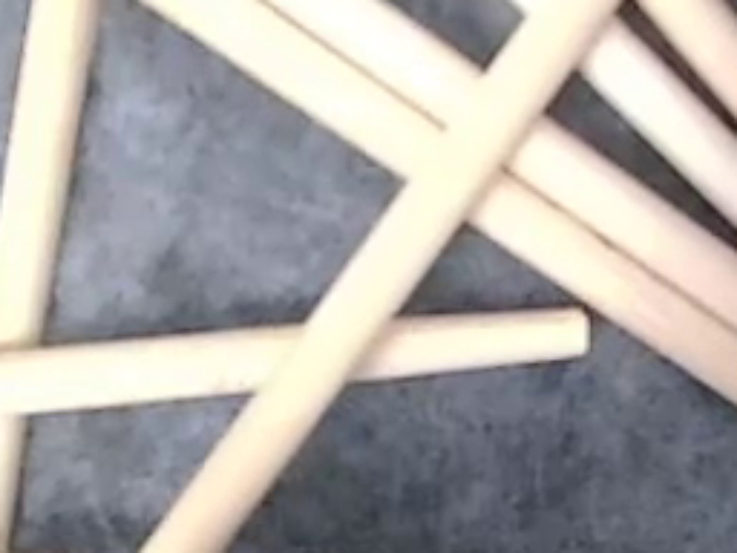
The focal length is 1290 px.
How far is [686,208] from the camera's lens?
0.411 feet

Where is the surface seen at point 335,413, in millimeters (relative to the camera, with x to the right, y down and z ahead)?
(-3, 13, 126)

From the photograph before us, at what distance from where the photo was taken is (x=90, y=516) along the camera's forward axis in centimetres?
12.5

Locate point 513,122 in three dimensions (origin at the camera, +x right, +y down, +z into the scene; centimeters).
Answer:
(1.3, -1.4, 11.7)

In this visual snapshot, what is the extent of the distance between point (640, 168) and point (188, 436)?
0.166 feet

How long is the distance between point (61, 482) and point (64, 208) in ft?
0.085

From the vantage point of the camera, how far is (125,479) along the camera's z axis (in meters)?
0.124

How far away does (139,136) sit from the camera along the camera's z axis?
0.398ft

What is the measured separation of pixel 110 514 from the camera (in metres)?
0.125

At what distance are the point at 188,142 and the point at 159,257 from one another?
0.011 m

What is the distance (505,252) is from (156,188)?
0.109 feet

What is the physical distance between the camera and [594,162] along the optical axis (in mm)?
118

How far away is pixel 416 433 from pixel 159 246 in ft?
0.099

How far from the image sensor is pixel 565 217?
120 millimetres

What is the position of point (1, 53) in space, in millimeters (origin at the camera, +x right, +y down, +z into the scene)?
(-32, -20, 120)

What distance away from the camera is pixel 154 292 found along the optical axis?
0.403 ft

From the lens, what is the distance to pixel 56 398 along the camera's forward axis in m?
0.119

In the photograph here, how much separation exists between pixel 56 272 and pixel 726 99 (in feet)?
0.211
